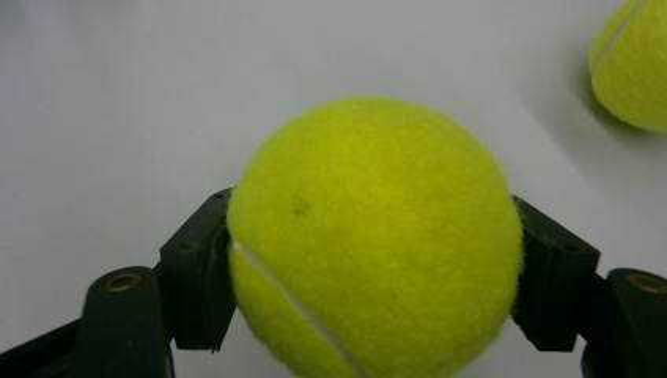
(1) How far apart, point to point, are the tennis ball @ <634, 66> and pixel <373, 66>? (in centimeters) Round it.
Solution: 11 centimeters.
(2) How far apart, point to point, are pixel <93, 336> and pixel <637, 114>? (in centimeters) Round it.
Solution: 20 centimeters.
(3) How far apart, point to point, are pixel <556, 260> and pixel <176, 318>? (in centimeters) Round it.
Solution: 8 centimeters.
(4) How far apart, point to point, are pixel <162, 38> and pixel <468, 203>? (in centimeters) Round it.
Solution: 19 centimeters.
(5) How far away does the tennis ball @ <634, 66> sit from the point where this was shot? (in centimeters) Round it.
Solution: 14 centimeters.
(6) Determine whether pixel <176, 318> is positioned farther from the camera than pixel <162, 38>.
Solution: No.
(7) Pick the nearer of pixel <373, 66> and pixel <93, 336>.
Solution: Pixel <93, 336>.
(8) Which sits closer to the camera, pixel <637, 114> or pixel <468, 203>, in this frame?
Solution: Pixel <468, 203>.
